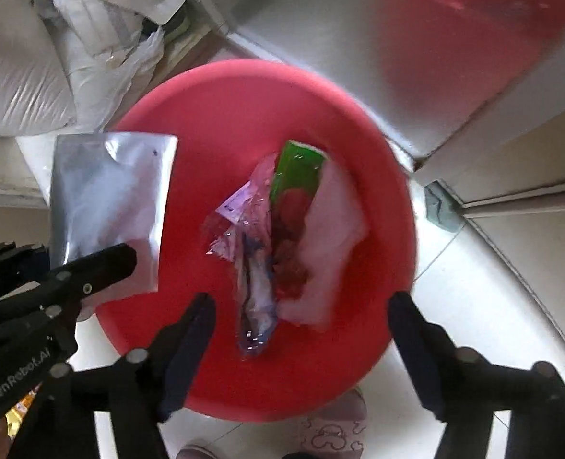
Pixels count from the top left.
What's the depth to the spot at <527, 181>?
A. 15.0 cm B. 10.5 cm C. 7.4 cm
A. 15.0 cm

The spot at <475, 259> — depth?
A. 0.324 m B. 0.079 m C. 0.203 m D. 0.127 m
A. 0.324 m

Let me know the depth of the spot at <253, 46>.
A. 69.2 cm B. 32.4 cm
B. 32.4 cm

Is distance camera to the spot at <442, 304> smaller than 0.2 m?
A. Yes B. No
B. No

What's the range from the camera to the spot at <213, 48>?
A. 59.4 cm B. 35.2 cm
B. 35.2 cm

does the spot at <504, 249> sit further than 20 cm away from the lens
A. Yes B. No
A. Yes

